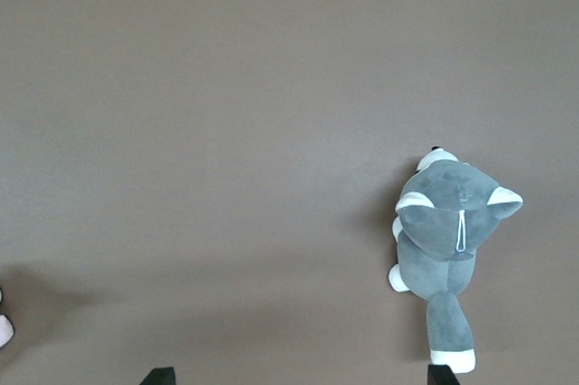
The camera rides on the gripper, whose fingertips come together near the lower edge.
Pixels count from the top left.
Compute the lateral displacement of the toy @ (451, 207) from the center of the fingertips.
14.5 centimetres to the right

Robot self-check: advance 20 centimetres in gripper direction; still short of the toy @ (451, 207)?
yes

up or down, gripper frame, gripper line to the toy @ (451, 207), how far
3.6 centimetres up

